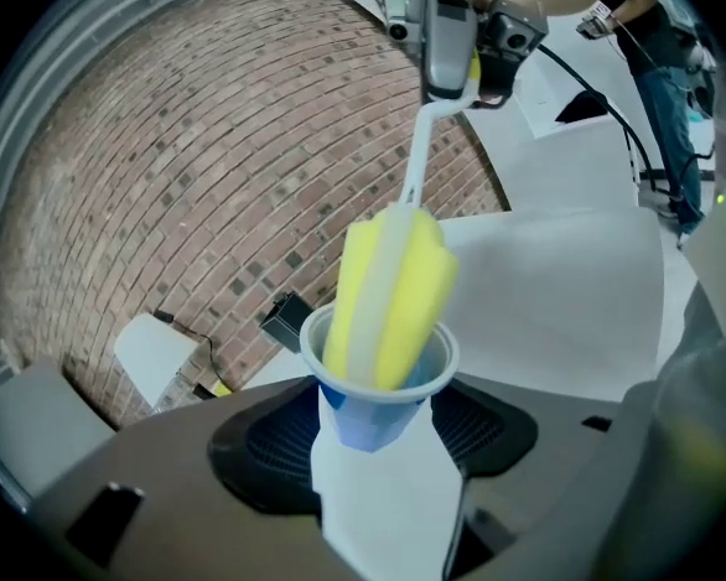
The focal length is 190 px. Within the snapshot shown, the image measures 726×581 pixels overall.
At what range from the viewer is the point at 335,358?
0.254 ft

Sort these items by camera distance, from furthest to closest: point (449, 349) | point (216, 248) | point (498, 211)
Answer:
1. point (498, 211)
2. point (216, 248)
3. point (449, 349)

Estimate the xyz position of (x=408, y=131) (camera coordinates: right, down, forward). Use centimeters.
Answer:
(16.8, -60.8, 57.2)

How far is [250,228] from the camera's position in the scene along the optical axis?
48.0cm

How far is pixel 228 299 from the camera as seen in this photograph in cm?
49.4

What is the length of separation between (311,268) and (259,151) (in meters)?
0.390

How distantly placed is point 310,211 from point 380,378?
0.561m

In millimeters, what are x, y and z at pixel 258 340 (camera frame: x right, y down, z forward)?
(-330, 157, 546)

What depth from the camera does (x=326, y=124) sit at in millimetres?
479

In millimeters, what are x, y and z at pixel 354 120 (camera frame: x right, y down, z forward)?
(-34, -578, 504)

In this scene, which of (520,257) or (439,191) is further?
(439,191)

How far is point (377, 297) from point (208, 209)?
0.616m

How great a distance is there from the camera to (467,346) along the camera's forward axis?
18.9 centimetres

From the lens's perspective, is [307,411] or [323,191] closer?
[307,411]

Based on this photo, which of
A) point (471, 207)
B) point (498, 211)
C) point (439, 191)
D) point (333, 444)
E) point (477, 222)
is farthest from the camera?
point (498, 211)

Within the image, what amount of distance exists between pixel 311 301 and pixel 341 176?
16.08 inches

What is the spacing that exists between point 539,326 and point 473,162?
0.931m

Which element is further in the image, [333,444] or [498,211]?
[498,211]

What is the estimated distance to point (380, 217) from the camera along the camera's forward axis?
7.1 cm

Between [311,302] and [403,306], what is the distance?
0.548 metres

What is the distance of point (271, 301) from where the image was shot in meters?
0.540

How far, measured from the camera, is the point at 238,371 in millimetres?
538

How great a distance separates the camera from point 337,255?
1.913 ft
